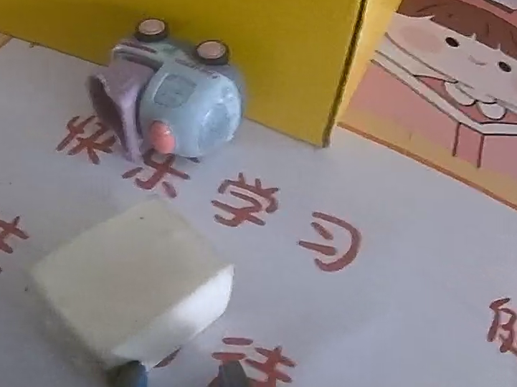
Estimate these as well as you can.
For the white foam block at (132, 286) to come early in a sideways sweep across the picture, which side should the sweep start on, right or left?
Answer: left
Someone sees this photo reflected in a mirror. Which half, right or left, should they look at to find the white foam block at (132, 286)?
Answer: right
